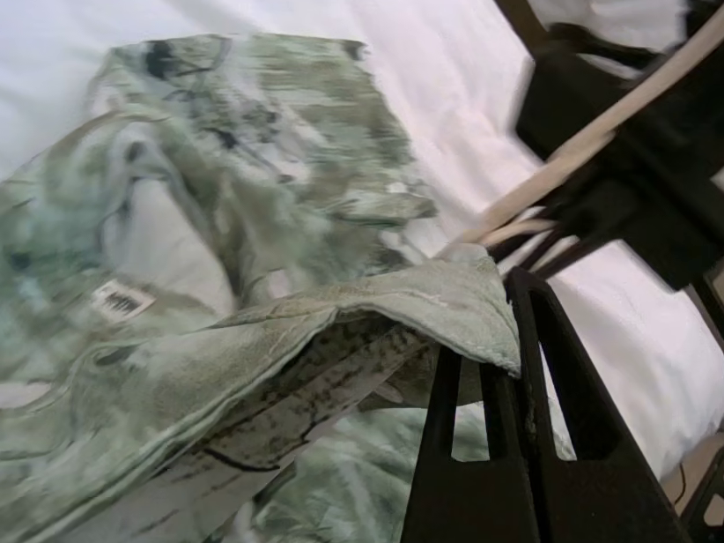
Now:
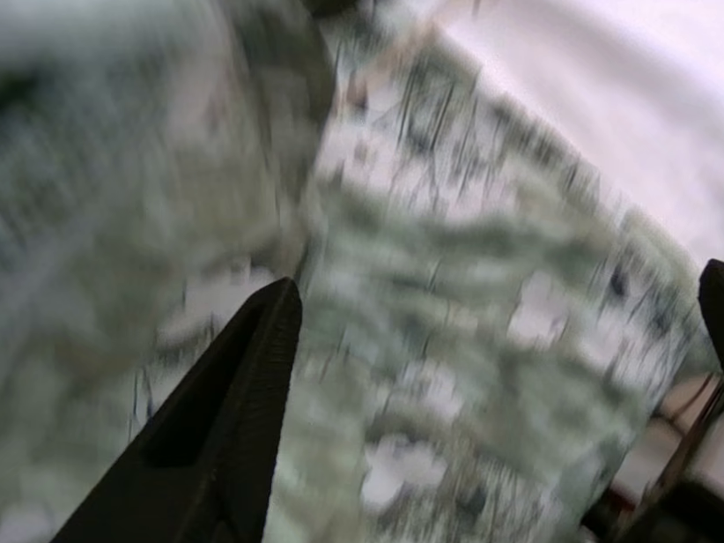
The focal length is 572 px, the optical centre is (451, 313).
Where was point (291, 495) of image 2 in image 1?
out of view
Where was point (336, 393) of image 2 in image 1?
out of view
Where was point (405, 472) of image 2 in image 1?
out of view
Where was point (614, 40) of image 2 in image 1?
[567, 292]
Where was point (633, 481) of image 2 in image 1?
out of view
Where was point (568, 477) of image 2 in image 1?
out of view
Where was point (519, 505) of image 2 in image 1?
out of view
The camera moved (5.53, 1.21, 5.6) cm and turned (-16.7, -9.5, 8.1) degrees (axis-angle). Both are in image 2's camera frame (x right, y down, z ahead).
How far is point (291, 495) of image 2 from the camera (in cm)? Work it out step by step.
Same point in image 1: out of view, so can't triangulate
Depth by eye ≈ 33.5 cm
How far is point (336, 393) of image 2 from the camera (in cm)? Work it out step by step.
Same point in image 1: out of view, so can't triangulate
Depth by eye ≈ 34.2 cm
